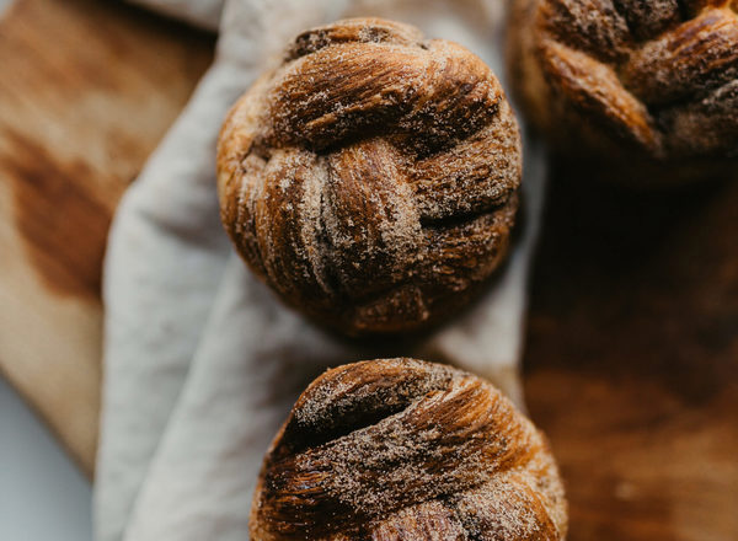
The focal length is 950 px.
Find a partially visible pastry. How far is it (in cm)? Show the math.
Pixel: (370, 176)
Endpoints: (368, 19), (373, 331)
Apparent size = √((373 − 368)² + (331 − 19)²) = 312 px
Actual size ≈ 8.3 cm
Distance = focal length × actual size ÷ apparent size = 950 × 8.3 ÷ 312 = 25.3 cm
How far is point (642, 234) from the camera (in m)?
0.325
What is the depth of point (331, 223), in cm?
25.0
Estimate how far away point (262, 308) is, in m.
0.303
